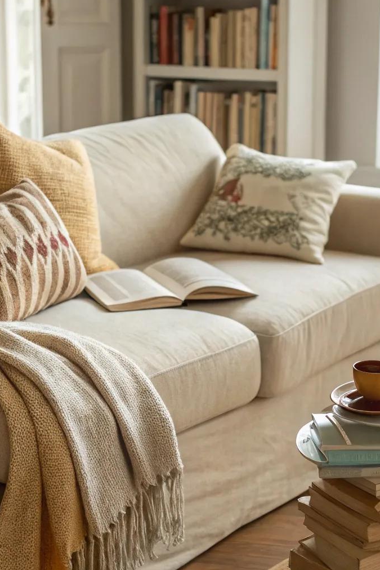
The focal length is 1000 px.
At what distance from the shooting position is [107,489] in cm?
187

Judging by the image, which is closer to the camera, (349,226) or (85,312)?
(85,312)

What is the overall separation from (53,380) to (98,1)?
10.4 feet

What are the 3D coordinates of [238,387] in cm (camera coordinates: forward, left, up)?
(233, -11, -24)

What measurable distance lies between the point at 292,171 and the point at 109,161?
0.55 m

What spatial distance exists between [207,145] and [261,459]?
1218 millimetres

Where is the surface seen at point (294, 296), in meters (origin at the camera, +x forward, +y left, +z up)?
(2.61, -0.27, -0.03)

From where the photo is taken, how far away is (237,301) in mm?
2594

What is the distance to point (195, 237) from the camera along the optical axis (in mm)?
3038

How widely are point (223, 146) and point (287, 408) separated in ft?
7.65

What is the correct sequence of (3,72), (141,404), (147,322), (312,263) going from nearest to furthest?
1. (141,404)
2. (147,322)
3. (312,263)
4. (3,72)

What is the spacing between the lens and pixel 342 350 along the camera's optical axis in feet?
8.93

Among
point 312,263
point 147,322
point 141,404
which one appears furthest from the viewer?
point 312,263

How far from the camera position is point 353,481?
1800 millimetres

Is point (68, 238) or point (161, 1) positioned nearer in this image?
point (68, 238)

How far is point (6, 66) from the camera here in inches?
173

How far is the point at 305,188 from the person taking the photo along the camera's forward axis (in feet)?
9.79

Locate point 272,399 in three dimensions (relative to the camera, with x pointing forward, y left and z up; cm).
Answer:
(251, -21, -29)

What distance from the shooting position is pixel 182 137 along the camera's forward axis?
323 centimetres

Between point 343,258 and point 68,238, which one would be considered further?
point 343,258

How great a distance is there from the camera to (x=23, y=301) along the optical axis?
2211 mm

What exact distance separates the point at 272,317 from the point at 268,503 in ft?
1.55

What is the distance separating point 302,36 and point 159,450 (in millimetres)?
2745
